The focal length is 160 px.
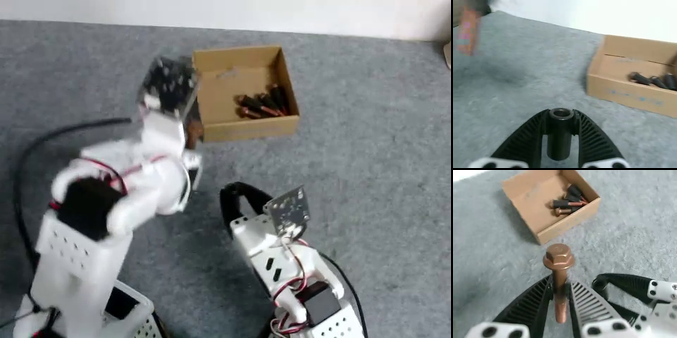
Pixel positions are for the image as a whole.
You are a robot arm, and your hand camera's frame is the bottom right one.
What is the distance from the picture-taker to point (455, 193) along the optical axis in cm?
38.3

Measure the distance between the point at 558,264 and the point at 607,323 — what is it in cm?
4.7

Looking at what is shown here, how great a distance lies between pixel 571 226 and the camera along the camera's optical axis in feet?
1.110

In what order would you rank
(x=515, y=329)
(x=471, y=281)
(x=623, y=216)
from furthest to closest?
1. (x=623, y=216)
2. (x=471, y=281)
3. (x=515, y=329)

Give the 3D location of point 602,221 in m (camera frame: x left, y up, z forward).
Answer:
(-0.082, 0.070, 0.349)

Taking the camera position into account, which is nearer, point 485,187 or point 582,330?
point 582,330

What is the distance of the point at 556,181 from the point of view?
386mm

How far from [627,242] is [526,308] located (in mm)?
291

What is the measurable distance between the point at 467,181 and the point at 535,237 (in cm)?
23.8

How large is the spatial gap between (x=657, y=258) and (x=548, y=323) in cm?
24.9

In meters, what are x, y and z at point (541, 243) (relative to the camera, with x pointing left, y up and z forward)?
(0.048, 0.021, 0.320)

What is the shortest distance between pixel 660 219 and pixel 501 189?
373 mm

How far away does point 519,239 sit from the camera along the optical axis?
1.114 ft

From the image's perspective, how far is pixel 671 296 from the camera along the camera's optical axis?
5.95 inches

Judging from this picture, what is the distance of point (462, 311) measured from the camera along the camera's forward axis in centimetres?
29.3

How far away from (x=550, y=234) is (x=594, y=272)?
4.51 inches

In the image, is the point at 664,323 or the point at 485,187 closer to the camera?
the point at 664,323

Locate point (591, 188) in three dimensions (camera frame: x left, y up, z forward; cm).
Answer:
(-5.4, 13.2, 32.1)

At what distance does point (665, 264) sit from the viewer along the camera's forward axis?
1.036ft

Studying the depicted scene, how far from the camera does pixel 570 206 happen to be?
1.127 ft

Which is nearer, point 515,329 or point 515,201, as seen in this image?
point 515,329

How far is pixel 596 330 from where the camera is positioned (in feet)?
0.245

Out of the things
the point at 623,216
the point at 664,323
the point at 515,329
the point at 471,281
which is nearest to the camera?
the point at 515,329
